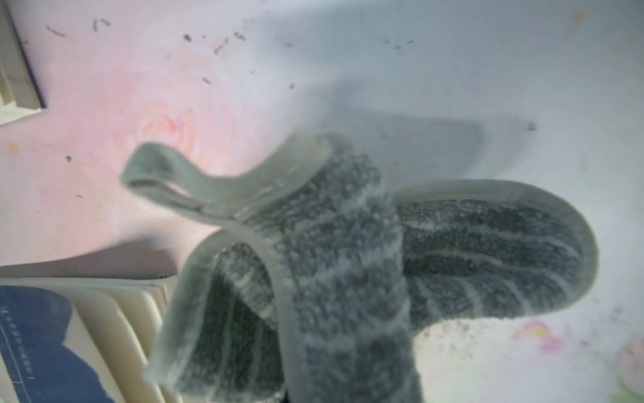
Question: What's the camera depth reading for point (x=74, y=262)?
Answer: I'd say 145 mm.

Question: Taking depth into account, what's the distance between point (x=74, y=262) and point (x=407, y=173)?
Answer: The distance is about 212 mm.

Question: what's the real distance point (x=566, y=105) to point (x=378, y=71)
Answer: Close to 92 mm.

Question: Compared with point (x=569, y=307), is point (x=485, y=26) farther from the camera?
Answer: no

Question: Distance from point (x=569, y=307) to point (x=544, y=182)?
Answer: 72 mm

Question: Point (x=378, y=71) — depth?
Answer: Looks like 112 mm.

